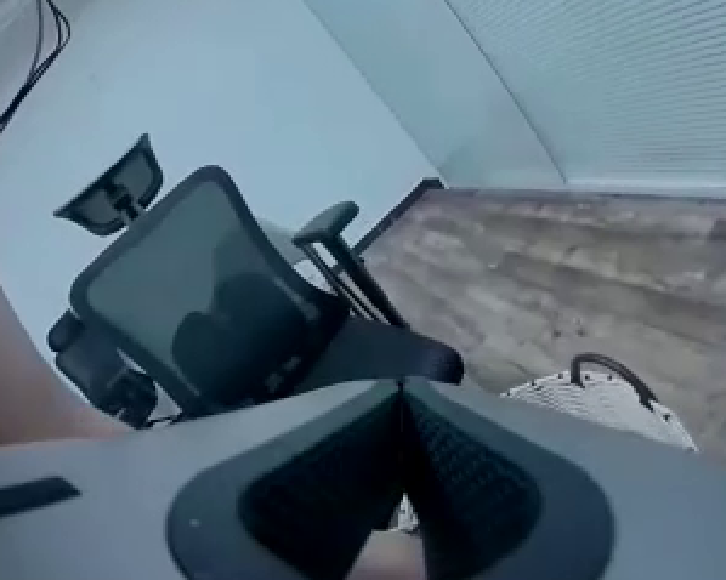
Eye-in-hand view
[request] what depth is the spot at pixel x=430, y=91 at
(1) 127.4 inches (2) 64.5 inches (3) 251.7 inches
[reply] (2) 64.5 inches
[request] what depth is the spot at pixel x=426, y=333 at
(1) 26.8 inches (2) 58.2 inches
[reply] (2) 58.2 inches
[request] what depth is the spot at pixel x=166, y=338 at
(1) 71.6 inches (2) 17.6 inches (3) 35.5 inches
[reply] (3) 35.5 inches
